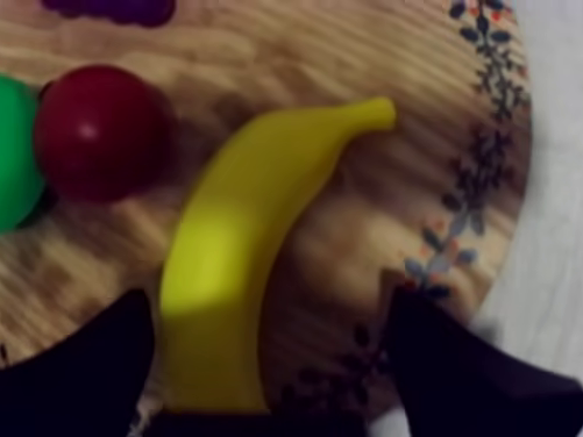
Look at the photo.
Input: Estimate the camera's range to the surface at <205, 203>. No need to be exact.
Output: 127 millimetres
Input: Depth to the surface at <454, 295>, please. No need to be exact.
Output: 144 millimetres
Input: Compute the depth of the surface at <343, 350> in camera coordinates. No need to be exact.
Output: 149 millimetres
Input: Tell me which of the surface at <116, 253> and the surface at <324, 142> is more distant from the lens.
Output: the surface at <116, 253>
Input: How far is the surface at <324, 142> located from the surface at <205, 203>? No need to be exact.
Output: 41 millimetres
